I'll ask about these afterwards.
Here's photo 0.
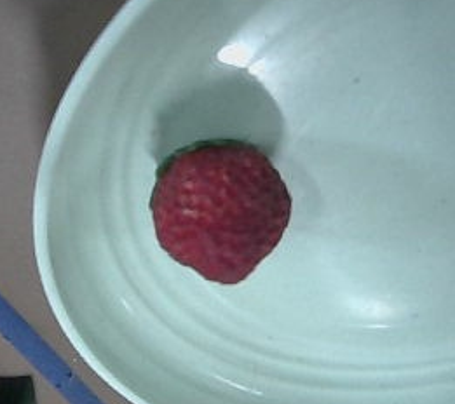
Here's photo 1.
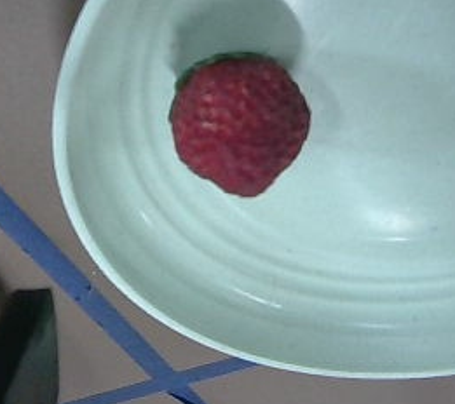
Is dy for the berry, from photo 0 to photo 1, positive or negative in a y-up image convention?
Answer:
positive
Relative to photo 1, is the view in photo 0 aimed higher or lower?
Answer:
higher
